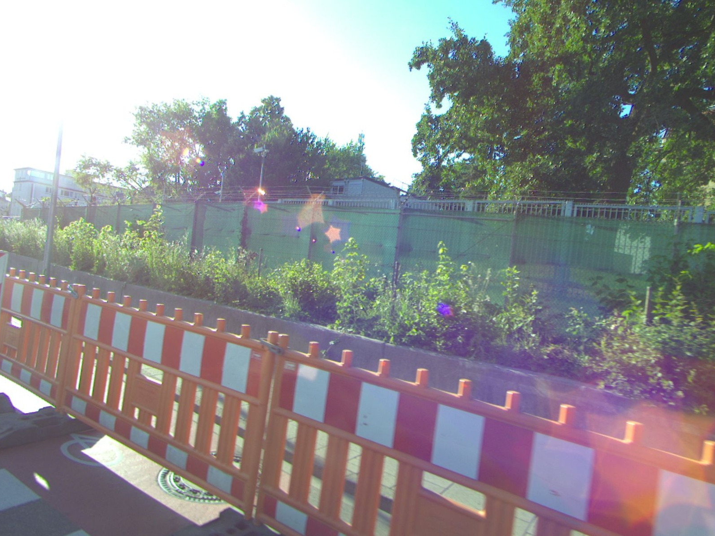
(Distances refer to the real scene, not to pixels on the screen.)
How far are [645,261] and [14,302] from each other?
7989 millimetres

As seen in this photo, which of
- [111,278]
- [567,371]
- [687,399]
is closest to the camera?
[687,399]

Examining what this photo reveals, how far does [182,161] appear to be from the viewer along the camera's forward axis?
5671 cm

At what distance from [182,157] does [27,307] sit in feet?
189

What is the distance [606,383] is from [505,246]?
14.0 ft

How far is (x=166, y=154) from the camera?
54892mm

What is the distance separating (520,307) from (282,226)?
21.6ft

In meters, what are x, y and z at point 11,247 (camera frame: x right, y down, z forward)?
(-13.21, -0.73, 17.21)

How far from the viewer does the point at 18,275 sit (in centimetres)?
1495

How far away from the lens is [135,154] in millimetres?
63297

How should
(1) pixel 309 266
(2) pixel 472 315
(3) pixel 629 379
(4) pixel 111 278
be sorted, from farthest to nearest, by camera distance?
(4) pixel 111 278, (1) pixel 309 266, (2) pixel 472 315, (3) pixel 629 379

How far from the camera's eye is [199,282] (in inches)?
318

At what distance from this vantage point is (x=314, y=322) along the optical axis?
6345mm

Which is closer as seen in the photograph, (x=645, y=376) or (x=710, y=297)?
(x=645, y=376)

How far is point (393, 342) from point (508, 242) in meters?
3.69

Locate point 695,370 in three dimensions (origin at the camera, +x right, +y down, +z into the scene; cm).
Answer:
(282, 83, 359)

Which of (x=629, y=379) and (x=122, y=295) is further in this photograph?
(x=122, y=295)

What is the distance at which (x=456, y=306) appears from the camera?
5386mm

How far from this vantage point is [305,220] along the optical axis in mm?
10857

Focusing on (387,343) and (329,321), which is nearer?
(387,343)

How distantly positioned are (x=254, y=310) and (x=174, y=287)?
248 centimetres

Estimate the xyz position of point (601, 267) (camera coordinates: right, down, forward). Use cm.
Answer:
(388, 0, 691)

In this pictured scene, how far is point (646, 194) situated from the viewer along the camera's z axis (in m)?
6.42
